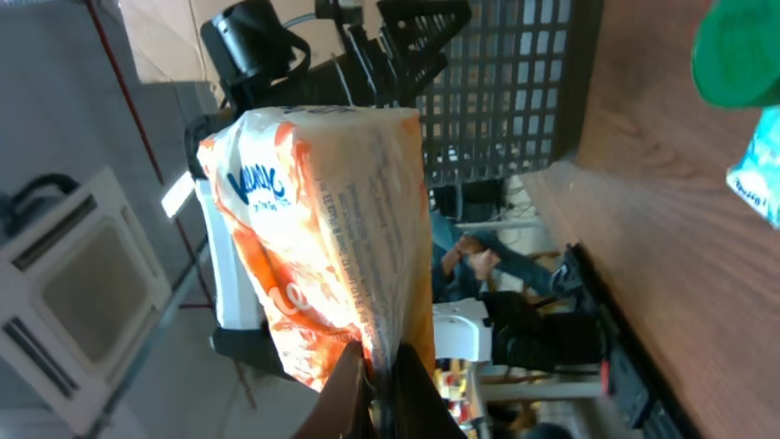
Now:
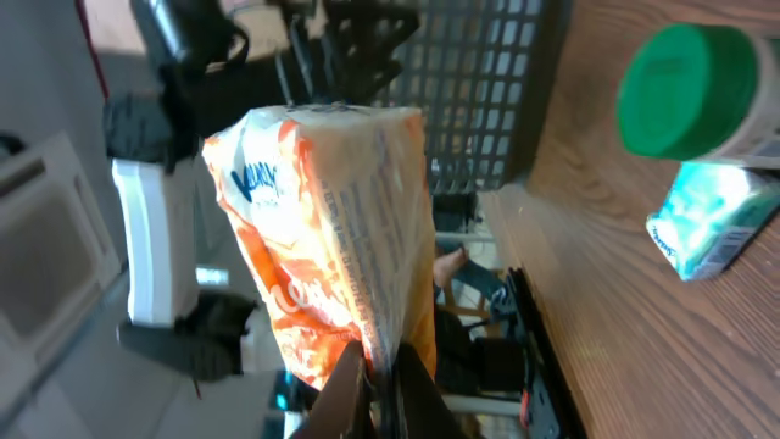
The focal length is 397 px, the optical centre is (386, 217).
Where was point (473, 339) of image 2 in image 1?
[542, 316]
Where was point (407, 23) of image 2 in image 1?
[458, 15]
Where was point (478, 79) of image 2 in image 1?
[518, 62]
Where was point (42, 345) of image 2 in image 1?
[110, 368]
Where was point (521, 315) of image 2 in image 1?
[587, 288]
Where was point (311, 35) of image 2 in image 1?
[370, 38]
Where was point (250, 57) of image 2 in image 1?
[311, 68]
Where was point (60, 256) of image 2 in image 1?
[117, 283]
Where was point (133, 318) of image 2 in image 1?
[223, 324]
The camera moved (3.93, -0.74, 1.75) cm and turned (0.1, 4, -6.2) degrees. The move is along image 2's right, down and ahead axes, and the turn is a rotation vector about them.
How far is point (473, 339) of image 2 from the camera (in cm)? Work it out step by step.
Same point in image 1: (542, 316)
Lens distortion: small
Without the rotation = (542, 316) rotated by (-0.1, -4, 6.2) degrees = (500, 329)
Parallax in x = 500 - 473 = 27 px
Pixels from centre = 500 - 386 = 114 px
Depth = (focal length * move right - pixels from centre * move ahead) / parallax = (397 * 3.93 - 114 * 1.75) / 27 = (1560.21 - 199.5) / 27 = 1360.71 / 27 = 50.4 cm
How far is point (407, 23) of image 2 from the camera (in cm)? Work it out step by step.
Same point in image 1: (458, 15)
Lens distortion: small
Without the rotation = (458, 15) rotated by (-0.1, -4, 6.2) degrees = (451, 26)
Parallax in x = 451 - 407 = 44 px
Pixels from centre = 451 - 386 = 65 px
Depth = (focal length * move right - pixels from centre * move ahead) / parallax = (397 * 3.93 - 65 * 1.75) / 44 = (1560.21 - 113.75) / 44 = 1446.46 / 44 = 32.9 cm
